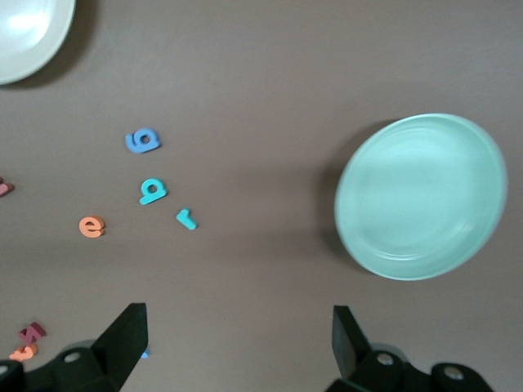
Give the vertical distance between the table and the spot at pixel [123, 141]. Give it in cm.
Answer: Roughly 0.0 cm.
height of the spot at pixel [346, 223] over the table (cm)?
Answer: Roughly 1.7 cm.
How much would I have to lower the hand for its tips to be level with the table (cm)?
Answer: Roughly 22.1 cm.
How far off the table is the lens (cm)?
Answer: Roughly 36.5 cm.
